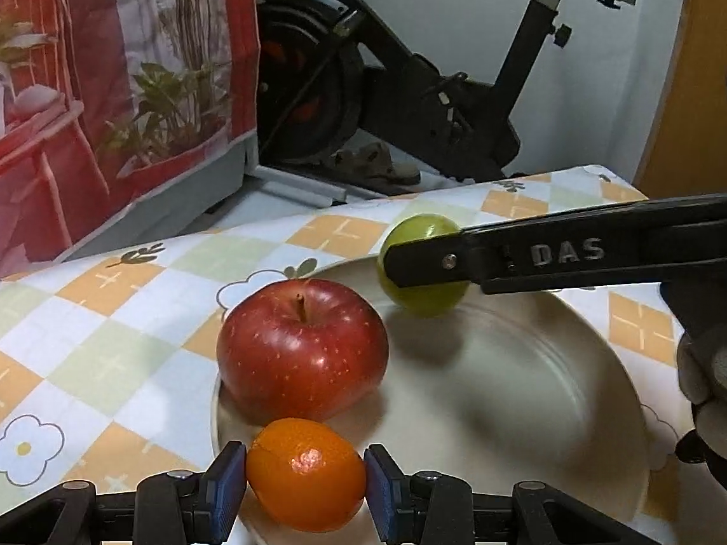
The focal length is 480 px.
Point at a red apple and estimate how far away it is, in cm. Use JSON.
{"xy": [303, 349], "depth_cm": 17.1}
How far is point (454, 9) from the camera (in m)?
0.993
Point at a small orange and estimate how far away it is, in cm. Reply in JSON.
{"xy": [306, 475], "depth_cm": 13.9}
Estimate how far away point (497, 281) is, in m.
0.131
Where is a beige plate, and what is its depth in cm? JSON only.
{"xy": [497, 392], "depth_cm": 21.9}
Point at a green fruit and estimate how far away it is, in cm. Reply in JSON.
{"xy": [426, 300], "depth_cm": 20.7}
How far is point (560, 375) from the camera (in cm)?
22.2
